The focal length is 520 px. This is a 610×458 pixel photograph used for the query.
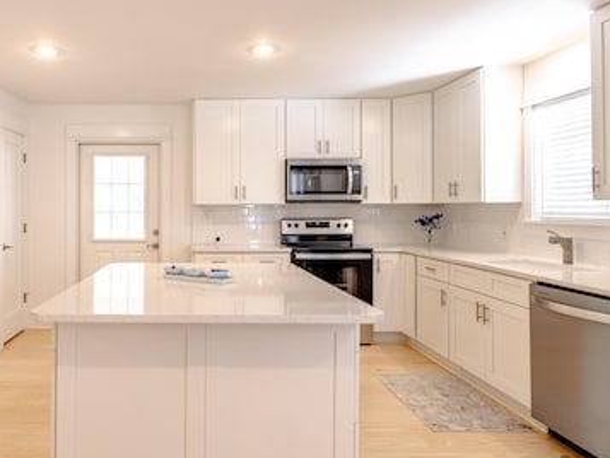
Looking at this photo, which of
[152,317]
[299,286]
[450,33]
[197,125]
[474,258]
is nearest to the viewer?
[152,317]

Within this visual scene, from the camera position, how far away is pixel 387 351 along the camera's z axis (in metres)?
4.76

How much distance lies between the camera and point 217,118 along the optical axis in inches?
189

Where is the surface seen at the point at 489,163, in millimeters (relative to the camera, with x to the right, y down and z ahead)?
(1358, -497, 4158)

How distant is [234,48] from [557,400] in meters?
2.77

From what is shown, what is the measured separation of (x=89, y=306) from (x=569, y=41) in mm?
3384

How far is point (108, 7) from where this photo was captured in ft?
8.62

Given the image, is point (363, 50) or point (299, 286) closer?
point (299, 286)

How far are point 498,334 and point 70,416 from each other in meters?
2.59

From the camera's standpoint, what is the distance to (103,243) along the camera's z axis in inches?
200

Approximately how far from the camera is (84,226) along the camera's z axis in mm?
5035

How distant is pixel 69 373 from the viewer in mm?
1868

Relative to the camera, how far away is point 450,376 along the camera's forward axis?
4074 millimetres

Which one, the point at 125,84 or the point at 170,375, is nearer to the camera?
the point at 170,375

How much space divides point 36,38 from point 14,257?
7.82 ft

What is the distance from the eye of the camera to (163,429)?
194 cm

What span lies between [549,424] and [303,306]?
1.81 meters

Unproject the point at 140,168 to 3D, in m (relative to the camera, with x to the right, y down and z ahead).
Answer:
(-1.69, -0.62, 5.16)

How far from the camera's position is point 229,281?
2.58 meters

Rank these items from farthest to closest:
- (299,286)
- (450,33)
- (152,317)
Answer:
1. (450,33)
2. (299,286)
3. (152,317)

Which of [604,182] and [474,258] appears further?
[474,258]

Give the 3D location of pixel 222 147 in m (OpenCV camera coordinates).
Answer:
(-0.79, -0.76, 4.83)

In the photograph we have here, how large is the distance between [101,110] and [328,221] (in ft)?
8.29
